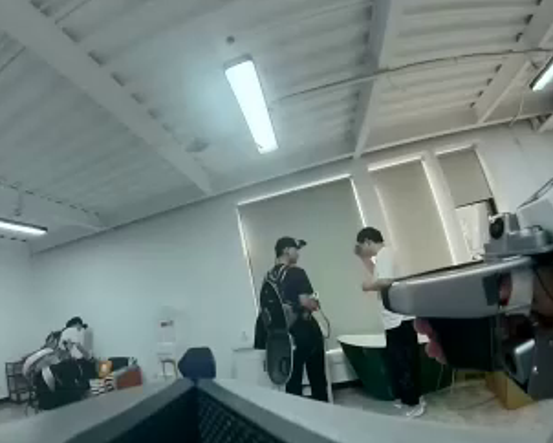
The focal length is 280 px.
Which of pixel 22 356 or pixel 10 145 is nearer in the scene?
pixel 10 145

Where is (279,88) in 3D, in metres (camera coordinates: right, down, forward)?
(0.061, -1.098, 2.248)

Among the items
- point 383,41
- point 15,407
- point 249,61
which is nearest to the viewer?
point 249,61

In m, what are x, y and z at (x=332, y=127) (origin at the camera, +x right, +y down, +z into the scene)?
(0.634, -1.026, 3.085)

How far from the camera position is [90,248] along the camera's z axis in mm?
3672

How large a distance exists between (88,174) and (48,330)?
3.135 meters

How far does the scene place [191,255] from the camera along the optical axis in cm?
352.8

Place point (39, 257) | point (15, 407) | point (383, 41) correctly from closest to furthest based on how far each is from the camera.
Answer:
point (383, 41), point (15, 407), point (39, 257)

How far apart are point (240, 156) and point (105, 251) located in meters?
2.539

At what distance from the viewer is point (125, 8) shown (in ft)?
3.753

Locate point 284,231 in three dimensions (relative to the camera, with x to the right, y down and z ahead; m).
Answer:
(0.108, 0.127, 3.584)

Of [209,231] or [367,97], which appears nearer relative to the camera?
[367,97]

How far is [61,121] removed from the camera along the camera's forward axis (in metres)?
1.675

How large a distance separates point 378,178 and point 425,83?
1.297m

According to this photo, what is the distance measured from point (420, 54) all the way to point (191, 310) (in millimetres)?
3655

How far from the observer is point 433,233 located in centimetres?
343.4

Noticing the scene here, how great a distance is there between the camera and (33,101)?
1.382 meters

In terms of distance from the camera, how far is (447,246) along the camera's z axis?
3385mm

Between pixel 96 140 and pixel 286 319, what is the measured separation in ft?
7.349

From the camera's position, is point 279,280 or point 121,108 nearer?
point 121,108

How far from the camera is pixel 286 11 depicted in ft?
5.071

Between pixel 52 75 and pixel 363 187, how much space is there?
3.382 m

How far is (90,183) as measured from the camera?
2.704 m
